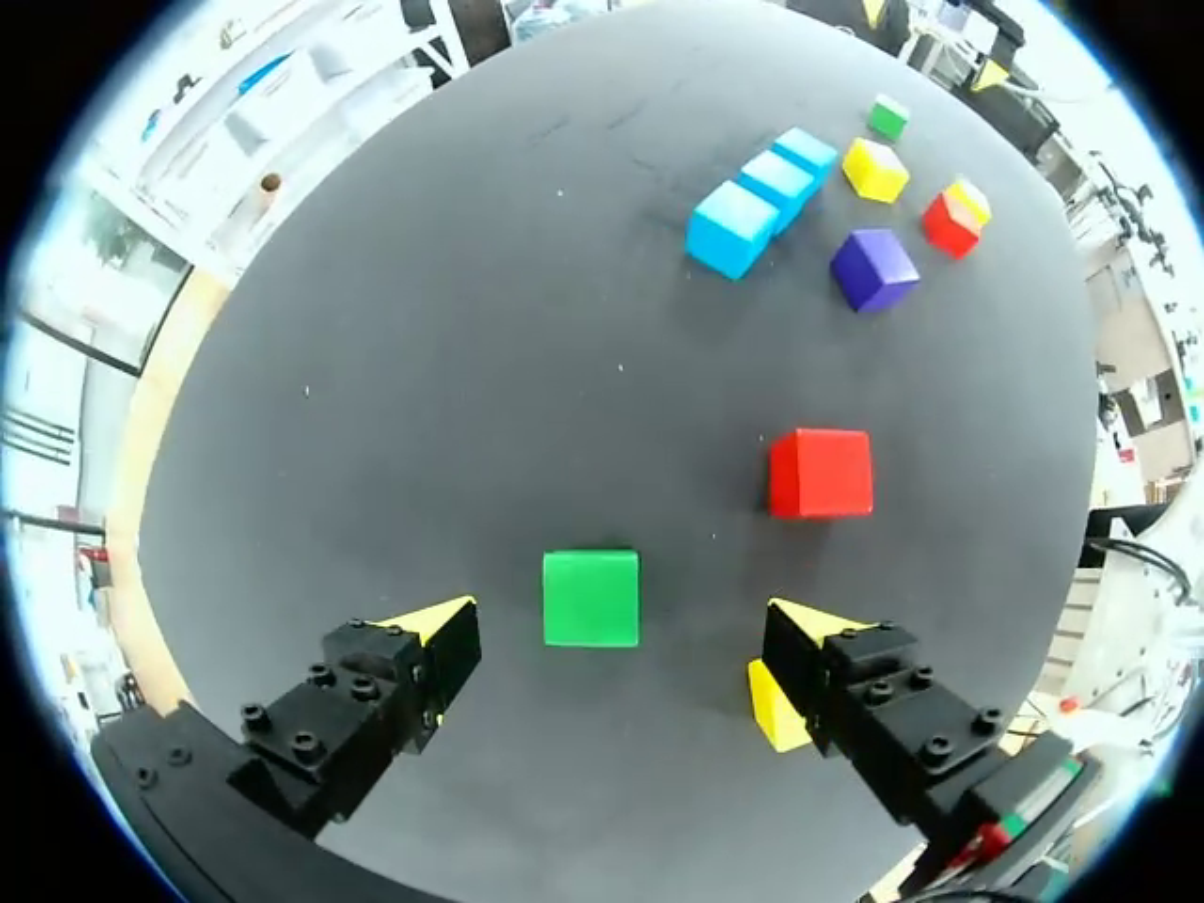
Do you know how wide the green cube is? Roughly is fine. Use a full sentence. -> The physical width of the green cube comes out to 31 mm.
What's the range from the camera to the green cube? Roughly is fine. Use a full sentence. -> In camera coordinates, the green cube has a depth of 119 mm.
